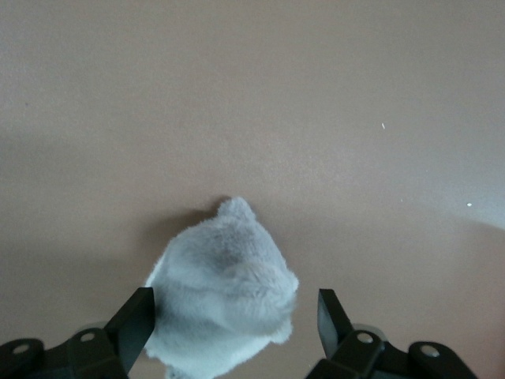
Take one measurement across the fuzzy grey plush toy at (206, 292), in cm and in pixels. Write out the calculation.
Physical size ≈ 7.2 cm
Opposite edges: (173, 239), (248, 359)
Apparent size = √((248 − 173)² + (359 − 239)²) = 142 px
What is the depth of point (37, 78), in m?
0.164
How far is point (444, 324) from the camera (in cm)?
30.0
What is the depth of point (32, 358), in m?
0.098
